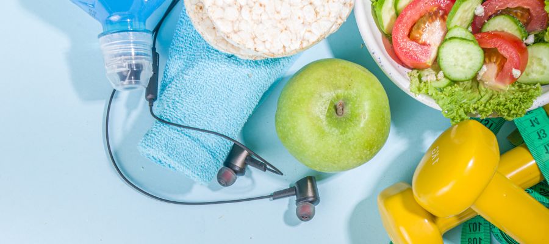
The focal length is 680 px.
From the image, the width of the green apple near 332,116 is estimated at 7.4 cm.
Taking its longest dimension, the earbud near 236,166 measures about 2.8 cm.
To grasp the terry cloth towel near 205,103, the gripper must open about 8.5 cm.
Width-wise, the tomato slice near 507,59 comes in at 3.4 cm.
